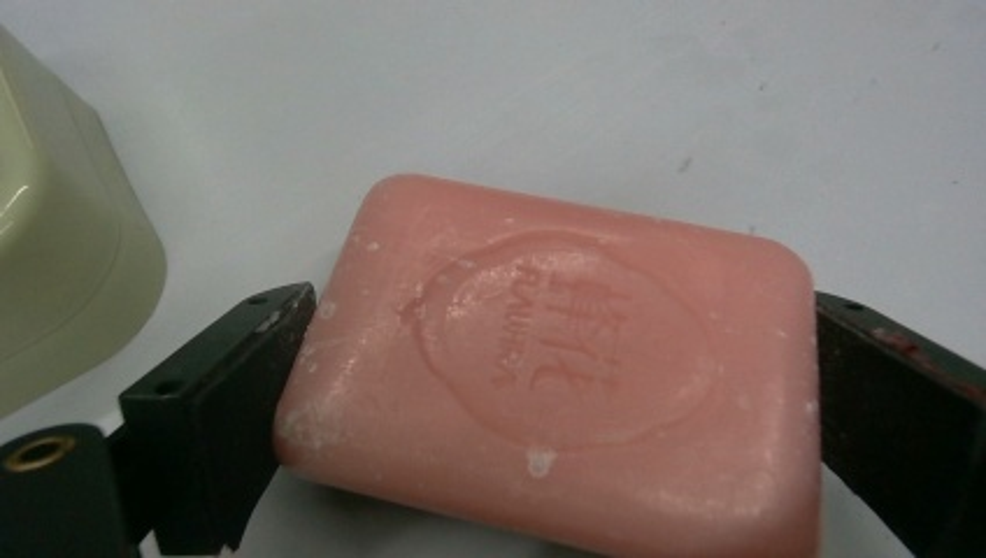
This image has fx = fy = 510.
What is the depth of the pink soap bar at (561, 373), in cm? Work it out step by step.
True span ≈ 6.9 cm
Opposite edges: (310, 327), (817, 420)
Apparent span = √((817 - 310)² + (420 - 327)²) = 515 px
Distance from the camera = focal length · true span / apparent span = 510 · 6.9 / 515 = 6.8 cm
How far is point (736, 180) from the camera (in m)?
0.12
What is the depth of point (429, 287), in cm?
7.2
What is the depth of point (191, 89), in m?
0.13
